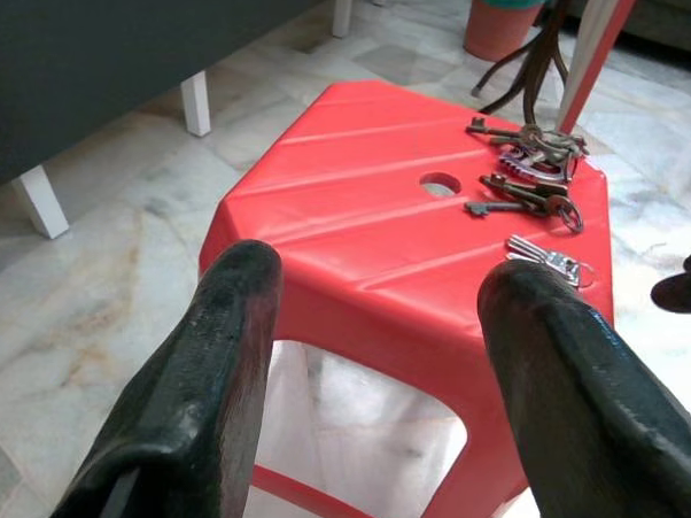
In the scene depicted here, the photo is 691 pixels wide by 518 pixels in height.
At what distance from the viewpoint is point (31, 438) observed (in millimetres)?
601

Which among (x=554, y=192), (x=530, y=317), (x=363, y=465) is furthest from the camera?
(x=363, y=465)

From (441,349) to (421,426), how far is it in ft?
1.499

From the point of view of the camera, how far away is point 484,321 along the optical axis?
0.104 m

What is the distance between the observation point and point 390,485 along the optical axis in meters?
0.613

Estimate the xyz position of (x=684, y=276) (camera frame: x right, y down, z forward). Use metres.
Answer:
(0.190, 0.010, 0.258)

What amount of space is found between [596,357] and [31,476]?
708 millimetres

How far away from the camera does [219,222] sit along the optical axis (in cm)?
30.6

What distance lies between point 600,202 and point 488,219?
10.4 centimetres

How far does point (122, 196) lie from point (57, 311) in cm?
26.1

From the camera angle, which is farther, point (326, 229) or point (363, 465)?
point (363, 465)

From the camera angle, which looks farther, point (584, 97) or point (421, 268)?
point (584, 97)

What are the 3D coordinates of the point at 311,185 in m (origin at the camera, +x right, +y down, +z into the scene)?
(-0.023, -0.051, 0.327)

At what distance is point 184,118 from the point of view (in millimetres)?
1075

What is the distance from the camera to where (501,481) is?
32.4 cm

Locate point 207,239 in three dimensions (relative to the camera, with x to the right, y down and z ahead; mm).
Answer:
(-94, -13, 317)

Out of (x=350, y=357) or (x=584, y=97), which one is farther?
(x=584, y=97)

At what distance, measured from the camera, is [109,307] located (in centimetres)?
74.5

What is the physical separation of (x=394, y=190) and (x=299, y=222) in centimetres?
7.7

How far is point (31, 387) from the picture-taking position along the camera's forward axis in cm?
64.2

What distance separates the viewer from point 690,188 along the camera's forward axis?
1.226 meters

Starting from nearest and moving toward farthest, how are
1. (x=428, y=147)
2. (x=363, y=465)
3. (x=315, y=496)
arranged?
(x=428, y=147) < (x=315, y=496) < (x=363, y=465)

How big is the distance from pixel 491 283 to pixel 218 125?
1.075 metres
